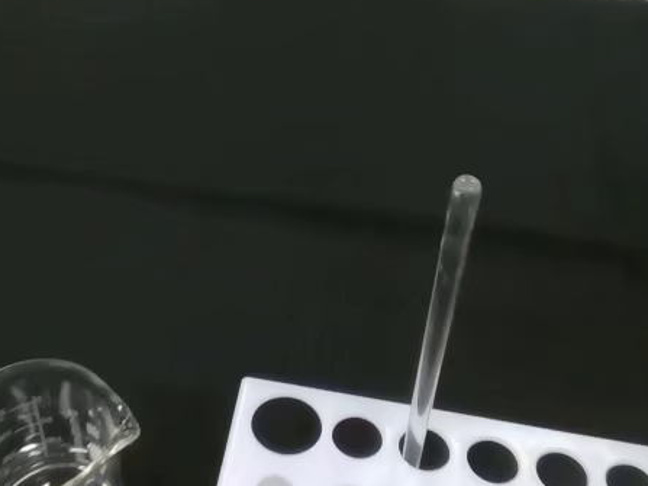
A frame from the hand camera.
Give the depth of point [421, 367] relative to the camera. 0.317m
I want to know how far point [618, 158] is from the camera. 0.668m
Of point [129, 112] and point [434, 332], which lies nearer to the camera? Point [434, 332]
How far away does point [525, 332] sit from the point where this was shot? 0.541m
